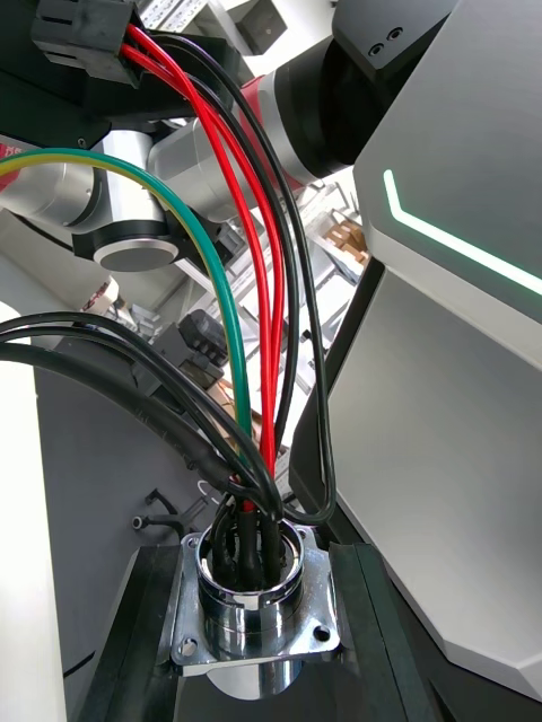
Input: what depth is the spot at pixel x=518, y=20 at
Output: approx. 0.157 m
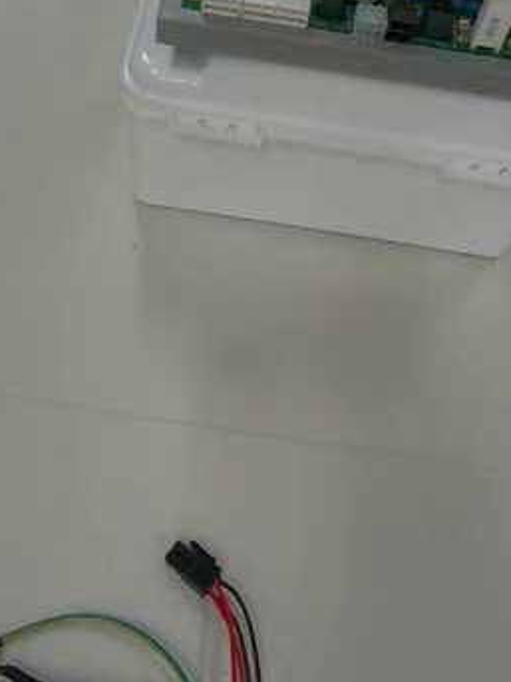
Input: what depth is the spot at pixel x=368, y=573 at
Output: approx. 0.385 m
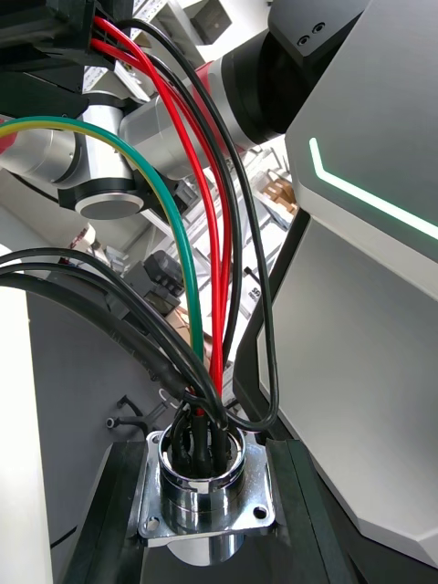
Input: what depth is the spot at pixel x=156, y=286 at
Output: approx. 2.749 m
